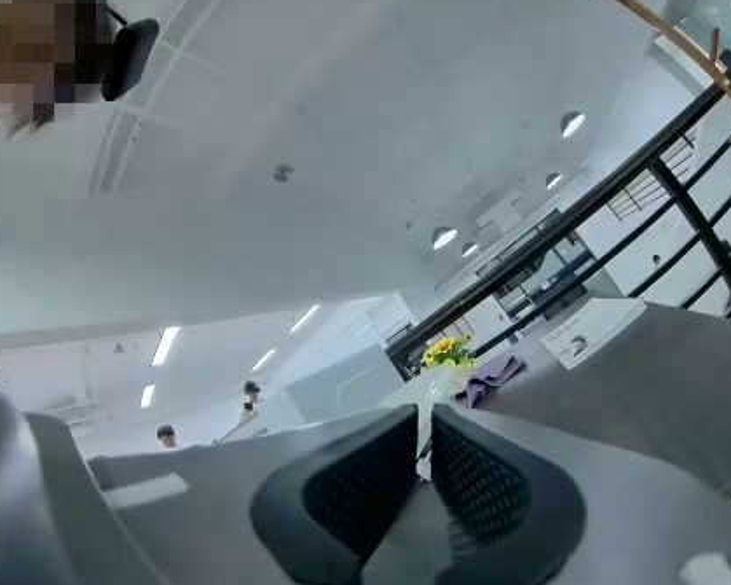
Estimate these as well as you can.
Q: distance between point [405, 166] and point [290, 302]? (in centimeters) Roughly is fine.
254
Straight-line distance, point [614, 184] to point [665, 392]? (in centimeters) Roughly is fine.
90
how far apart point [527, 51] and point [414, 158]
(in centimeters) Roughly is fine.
229
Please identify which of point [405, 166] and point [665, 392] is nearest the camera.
point [665, 392]
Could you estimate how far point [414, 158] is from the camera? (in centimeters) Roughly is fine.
362
